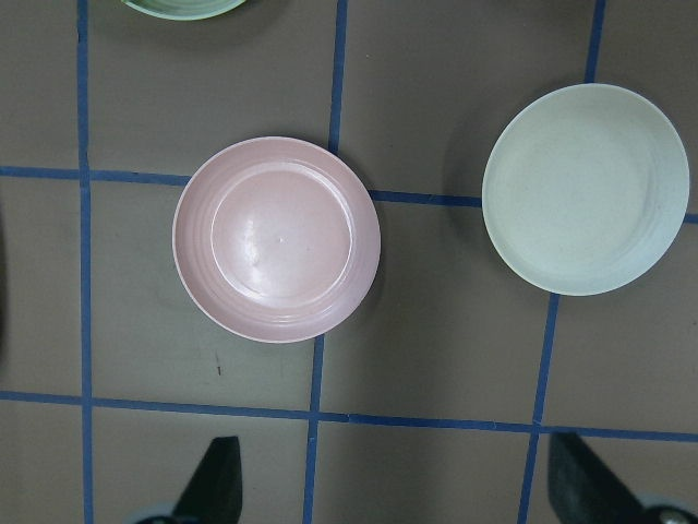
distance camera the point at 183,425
Maybe 54.7 cm.

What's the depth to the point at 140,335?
Depth: 52.9 cm.

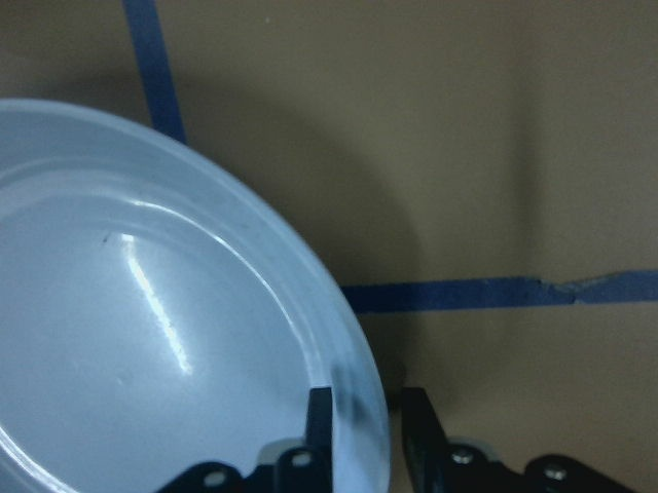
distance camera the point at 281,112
Maybe 13.7 cm.

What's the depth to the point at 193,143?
Depth: 14.5 cm.

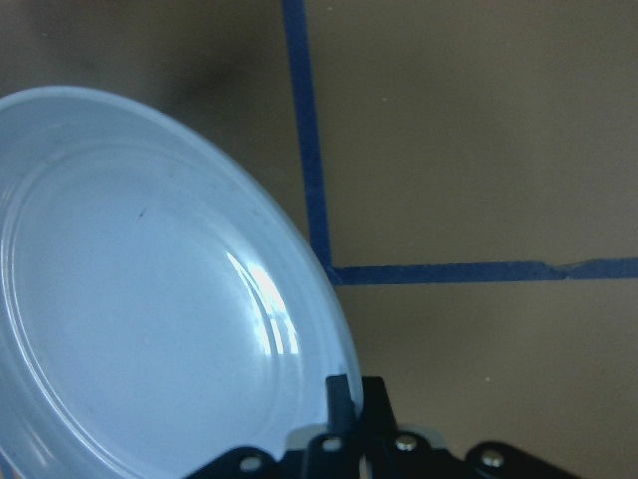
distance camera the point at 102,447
Maybe 21.3 cm.

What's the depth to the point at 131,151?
Depth: 17.4 cm.

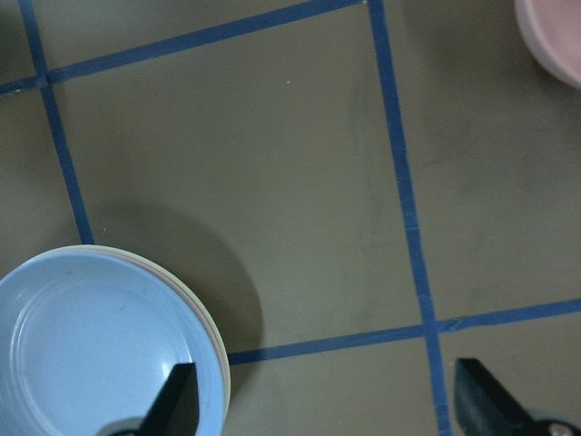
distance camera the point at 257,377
Maybe 33.1 cm.

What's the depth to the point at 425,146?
Depth: 29.3 cm.

